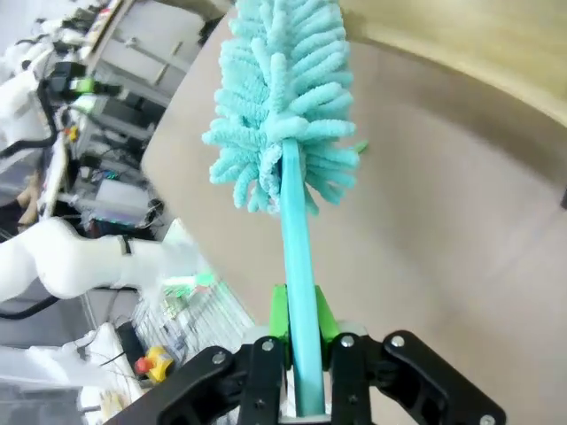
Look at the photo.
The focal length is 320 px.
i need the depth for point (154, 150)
Its depth is about 74.0 cm.
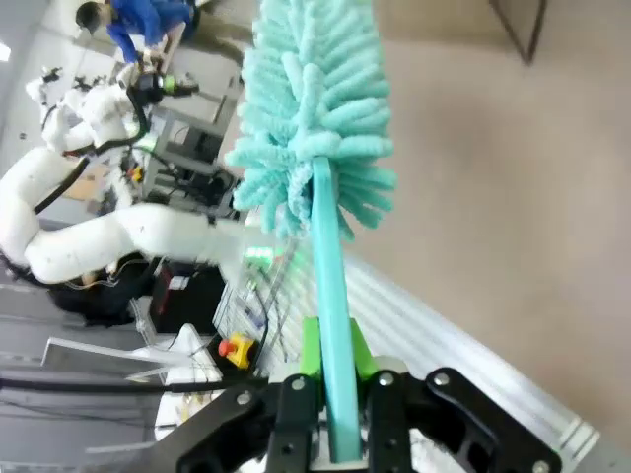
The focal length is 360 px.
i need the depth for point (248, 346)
Its depth is about 94.4 cm.
